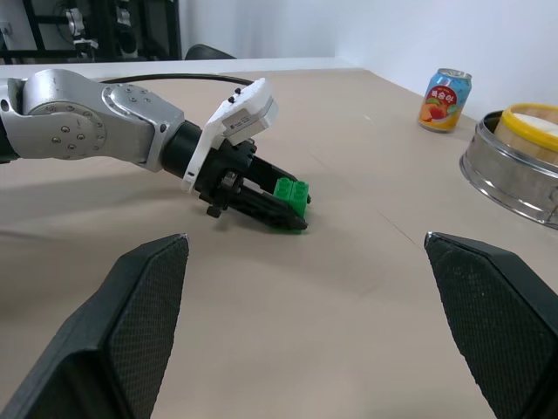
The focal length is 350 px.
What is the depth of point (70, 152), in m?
0.258
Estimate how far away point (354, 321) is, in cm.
24.0
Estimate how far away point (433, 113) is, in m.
0.552
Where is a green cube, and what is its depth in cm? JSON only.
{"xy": [293, 192], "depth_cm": 30.6}
